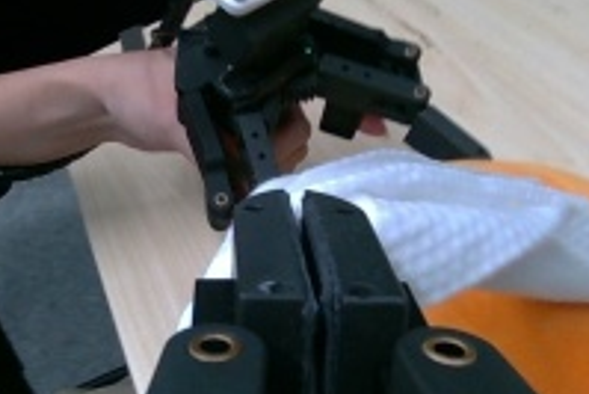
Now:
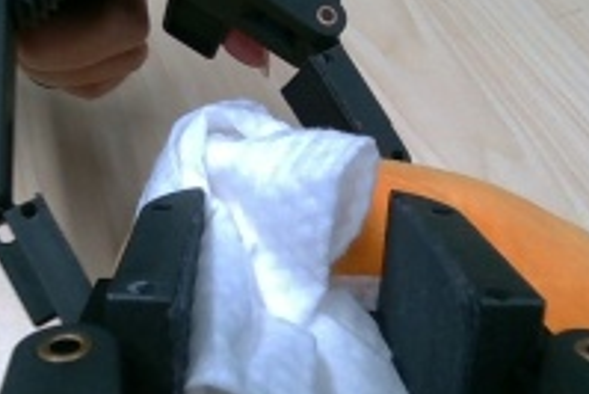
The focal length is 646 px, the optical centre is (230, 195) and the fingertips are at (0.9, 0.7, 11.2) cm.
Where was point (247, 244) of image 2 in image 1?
[388, 240]
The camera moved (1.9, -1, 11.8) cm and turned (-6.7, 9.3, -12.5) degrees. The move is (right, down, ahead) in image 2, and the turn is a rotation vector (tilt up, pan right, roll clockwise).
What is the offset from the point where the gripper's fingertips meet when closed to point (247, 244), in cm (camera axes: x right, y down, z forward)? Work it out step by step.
In image 1: (388, 240)
Lens distortion: small
Corrected for the turn = (388, 240) rotated by (6.7, -9.3, 12.5) degrees = (276, 186)
Parallax in y = 186 - 244 = -58 px
Pixels from centre = 186 - 195 = -9 px
Depth = (focal length * move down - pixels from centre * move ahead) / parallax = (646 * (-1) - (-9) * 11.8) / (-58) = (-646 - (-106.2)) / (-58) = -539.8 / (-58) = 9.3 cm
Right of the camera = (x - centre x) * depth / focal length = (247 - 230) * 9.3 / 646 = 0.2 cm
Down from the camera = (y - centre y) * depth / focal length = (244 - 195) * 9.3 / 646 = 0.7 cm
Offset = (right, down, depth) - fingertips = (0.2, 0.7, 9.3) - (0.9, 0.7, 11.2) = (-0.7, 0.0, -1.9) cm
If I closed now, would that point be between the fingertips? yes
